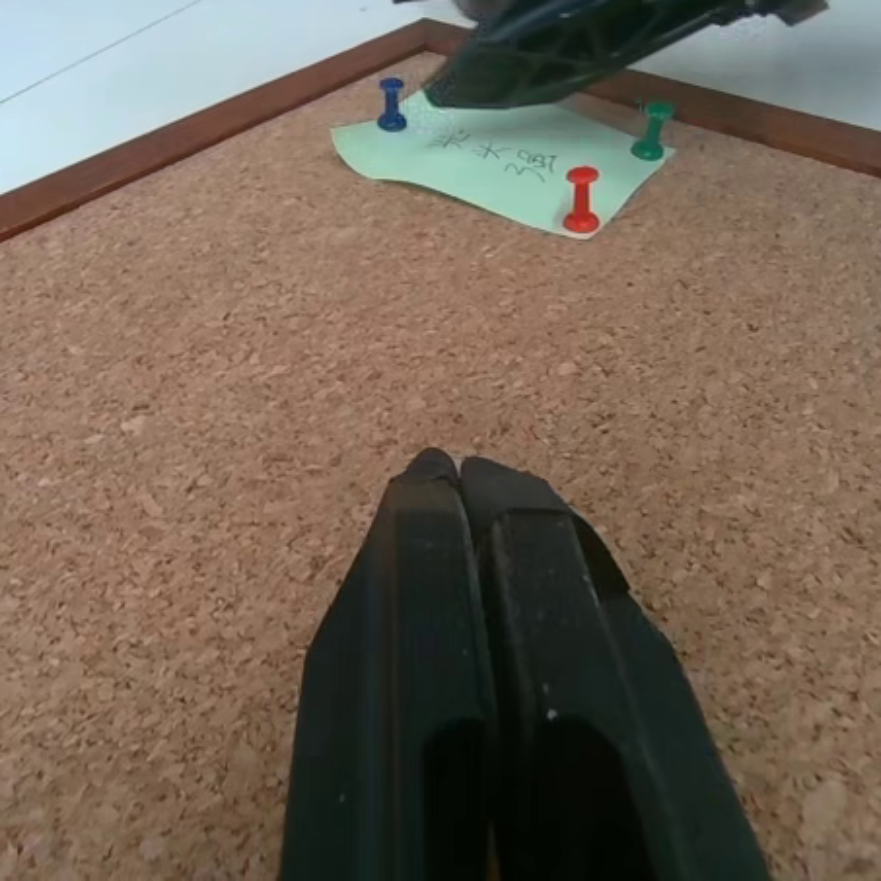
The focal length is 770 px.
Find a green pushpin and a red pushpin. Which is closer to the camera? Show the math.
Green pushpin: pixel (656, 127), depth ≈ 18.2 cm
Red pushpin: pixel (582, 199), depth ≈ 16.1 cm
Comparison: 16.1 < 18.2
Answer: red pushpin
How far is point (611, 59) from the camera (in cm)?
16.9
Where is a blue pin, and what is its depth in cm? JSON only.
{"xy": [389, 105], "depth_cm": 20.5}
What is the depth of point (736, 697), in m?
0.091
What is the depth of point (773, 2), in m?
0.167
